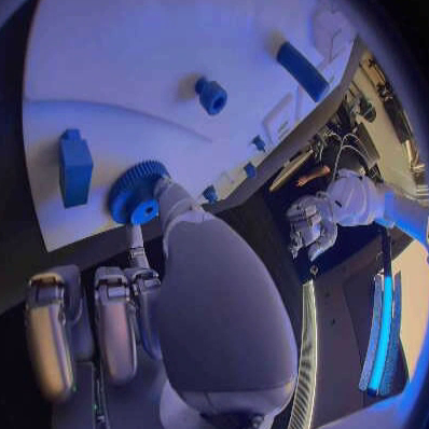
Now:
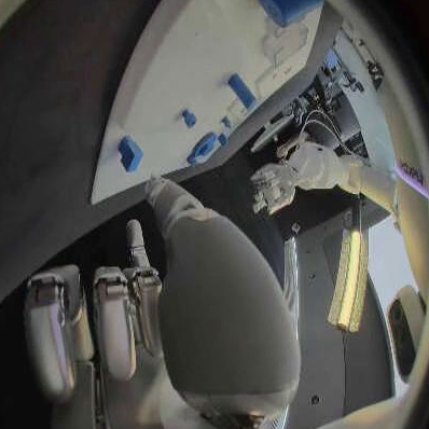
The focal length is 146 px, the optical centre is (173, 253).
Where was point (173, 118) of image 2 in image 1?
[173, 95]
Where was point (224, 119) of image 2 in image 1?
[256, 139]
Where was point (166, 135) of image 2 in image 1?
[167, 144]
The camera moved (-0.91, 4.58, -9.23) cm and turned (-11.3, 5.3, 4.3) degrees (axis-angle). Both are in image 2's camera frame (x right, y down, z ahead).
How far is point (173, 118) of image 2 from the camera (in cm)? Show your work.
Same point in image 1: (173, 95)
Lens distortion: too large to triangulate
Estimated depth ~ 13.4 cm
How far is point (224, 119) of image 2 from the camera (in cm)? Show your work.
Same point in image 1: (256, 139)
Lens distortion: too large to triangulate
Estimated depth ~ 23.8 cm
